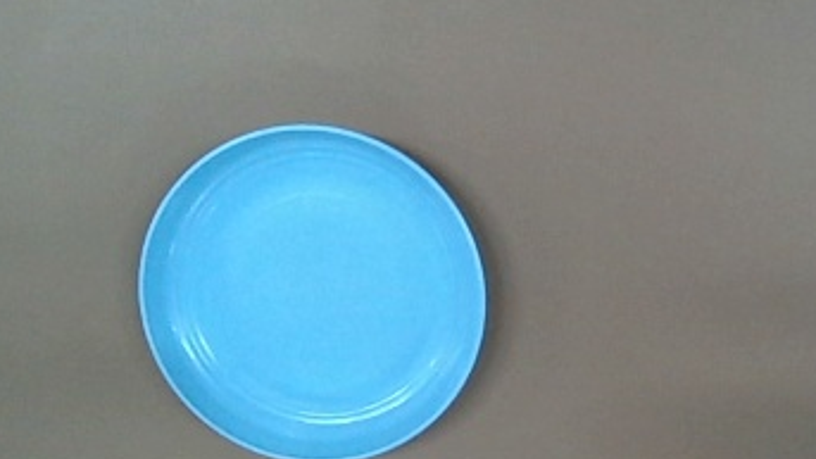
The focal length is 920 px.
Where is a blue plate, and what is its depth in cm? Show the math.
Position in the image: (310, 274)
Endpoints: (141, 294), (484, 294)
Size in pixels = 484 - 141 = 343 px
Physical size ~ 19.8 cm
Distance = focal length * physical size / size in pixels = 920 * 19.8 / 343 = 53.1 cm
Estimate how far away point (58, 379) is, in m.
0.56
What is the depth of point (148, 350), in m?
0.56
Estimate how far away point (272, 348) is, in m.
0.55
